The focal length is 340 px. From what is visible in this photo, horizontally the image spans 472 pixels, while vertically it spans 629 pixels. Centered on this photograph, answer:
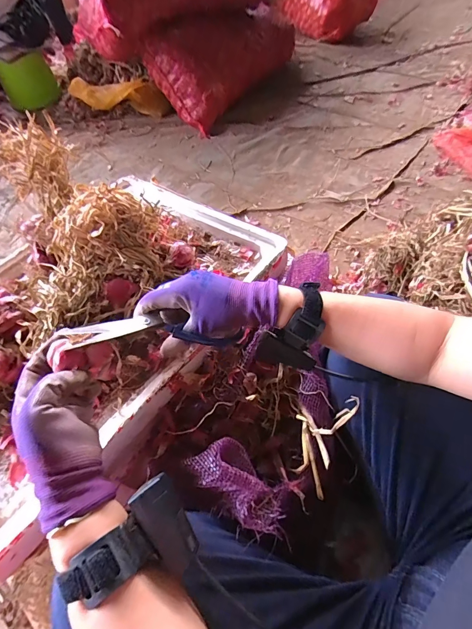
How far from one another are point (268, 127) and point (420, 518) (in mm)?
1583

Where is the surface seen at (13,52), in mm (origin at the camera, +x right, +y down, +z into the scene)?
(-995, -1171, 1512)

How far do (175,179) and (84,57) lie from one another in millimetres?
762

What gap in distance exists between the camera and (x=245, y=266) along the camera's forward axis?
1.848 feet

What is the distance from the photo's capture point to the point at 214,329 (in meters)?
0.37

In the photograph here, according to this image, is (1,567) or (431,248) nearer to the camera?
(1,567)

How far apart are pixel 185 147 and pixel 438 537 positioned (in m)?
1.51

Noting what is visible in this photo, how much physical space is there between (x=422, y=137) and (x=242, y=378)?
1.50 meters

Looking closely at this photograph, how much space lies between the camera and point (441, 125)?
4.878 ft

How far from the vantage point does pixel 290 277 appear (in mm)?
538

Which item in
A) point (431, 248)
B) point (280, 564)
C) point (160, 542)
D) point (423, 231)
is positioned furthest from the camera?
point (423, 231)

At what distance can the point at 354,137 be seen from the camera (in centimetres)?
149.7

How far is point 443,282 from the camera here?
0.79 m

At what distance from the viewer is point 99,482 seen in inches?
11.27

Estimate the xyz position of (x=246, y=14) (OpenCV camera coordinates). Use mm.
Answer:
(49, -1424, 1604)

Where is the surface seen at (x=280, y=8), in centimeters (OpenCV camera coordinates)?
(22.5, -154.3, 170.5)

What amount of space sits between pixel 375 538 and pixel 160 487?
14.65 inches

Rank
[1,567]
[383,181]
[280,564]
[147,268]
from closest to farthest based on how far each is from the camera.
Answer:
[1,567] < [280,564] < [147,268] < [383,181]

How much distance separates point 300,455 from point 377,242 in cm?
81.7

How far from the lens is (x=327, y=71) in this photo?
1871mm

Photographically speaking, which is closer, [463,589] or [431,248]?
[463,589]

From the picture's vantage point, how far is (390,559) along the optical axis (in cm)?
46.5

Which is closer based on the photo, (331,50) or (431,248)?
(431,248)
